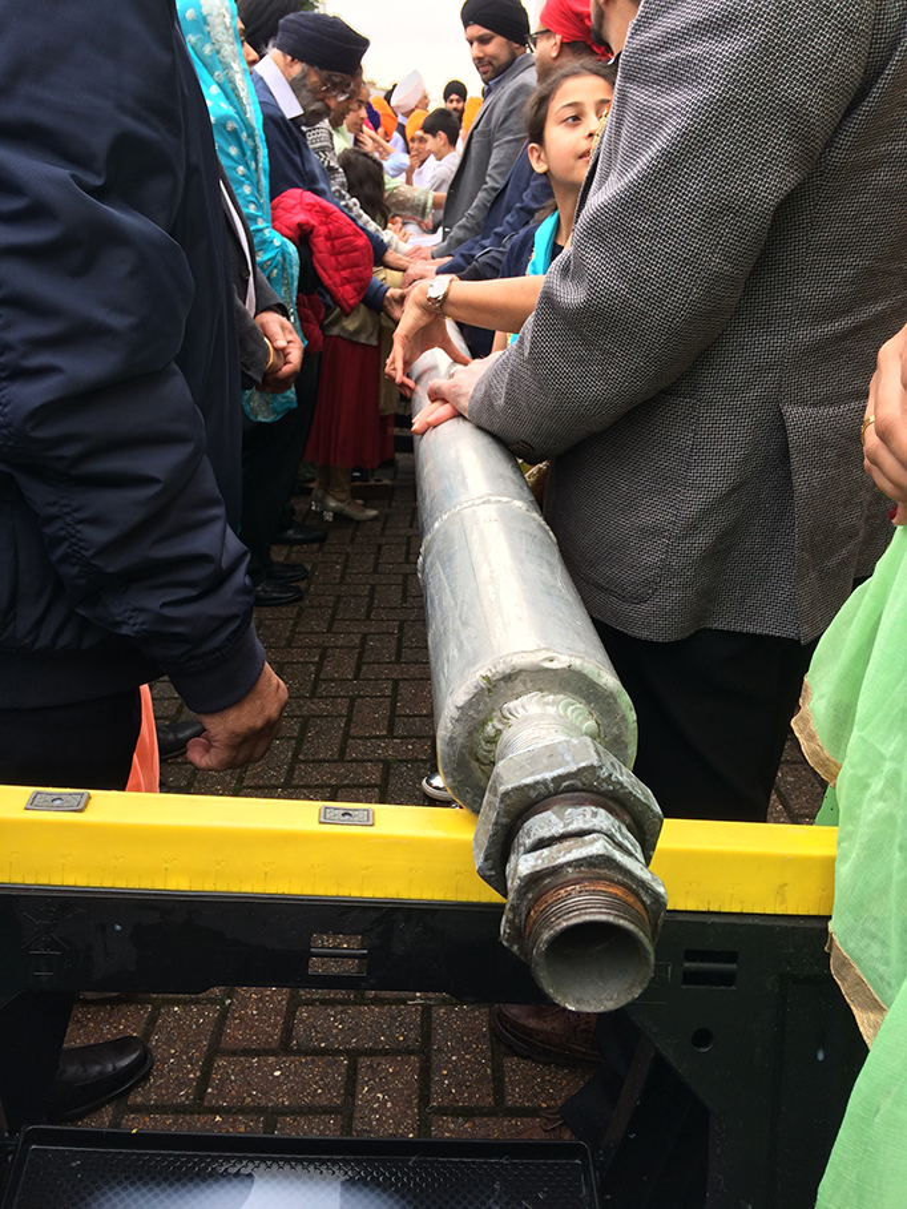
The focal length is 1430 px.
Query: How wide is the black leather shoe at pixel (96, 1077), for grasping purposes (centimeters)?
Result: 8.7 centimeters
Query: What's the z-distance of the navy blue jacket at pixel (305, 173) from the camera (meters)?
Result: 3.512 meters
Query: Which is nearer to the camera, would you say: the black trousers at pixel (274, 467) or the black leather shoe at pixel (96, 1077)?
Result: the black leather shoe
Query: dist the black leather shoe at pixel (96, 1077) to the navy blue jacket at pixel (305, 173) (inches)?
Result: 90.7 inches
